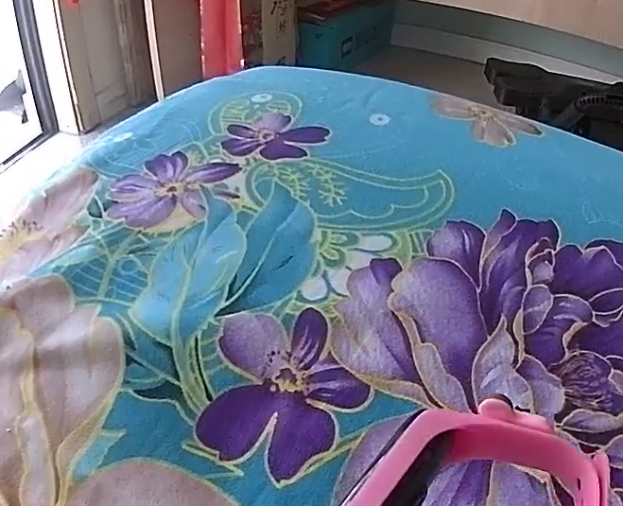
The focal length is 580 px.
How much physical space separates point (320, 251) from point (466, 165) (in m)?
0.116

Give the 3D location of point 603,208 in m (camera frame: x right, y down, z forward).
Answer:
(0.162, -0.030, 0.299)

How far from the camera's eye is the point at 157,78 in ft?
4.436

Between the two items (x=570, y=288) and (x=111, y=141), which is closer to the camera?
(x=570, y=288)

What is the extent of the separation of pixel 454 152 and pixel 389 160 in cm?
4.1

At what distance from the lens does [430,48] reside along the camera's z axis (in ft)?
5.269

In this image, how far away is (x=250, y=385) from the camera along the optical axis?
217 mm

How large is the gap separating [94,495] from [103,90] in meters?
1.386

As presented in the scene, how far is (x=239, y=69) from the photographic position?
50.45 inches

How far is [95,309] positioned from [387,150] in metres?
0.193

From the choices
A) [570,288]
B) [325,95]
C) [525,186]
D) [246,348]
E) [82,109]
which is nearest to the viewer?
[246,348]

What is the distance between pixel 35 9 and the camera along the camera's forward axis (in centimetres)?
123.9

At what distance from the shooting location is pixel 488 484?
18.0 centimetres

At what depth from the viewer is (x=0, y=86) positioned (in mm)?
1619

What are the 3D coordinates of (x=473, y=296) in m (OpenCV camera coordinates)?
(0.071, 0.019, 0.249)

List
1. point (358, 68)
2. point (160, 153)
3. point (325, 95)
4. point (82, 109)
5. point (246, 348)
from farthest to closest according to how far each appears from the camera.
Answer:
point (358, 68) > point (82, 109) > point (325, 95) > point (160, 153) > point (246, 348)

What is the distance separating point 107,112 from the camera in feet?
4.668

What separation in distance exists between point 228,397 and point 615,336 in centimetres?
16.8

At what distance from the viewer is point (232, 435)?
0.672ft

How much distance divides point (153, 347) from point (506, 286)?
157mm

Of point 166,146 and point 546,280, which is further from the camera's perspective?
point 166,146

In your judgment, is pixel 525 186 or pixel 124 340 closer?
pixel 124 340

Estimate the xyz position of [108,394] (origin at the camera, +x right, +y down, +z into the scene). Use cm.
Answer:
(-8.2, 5.1, 21.5)
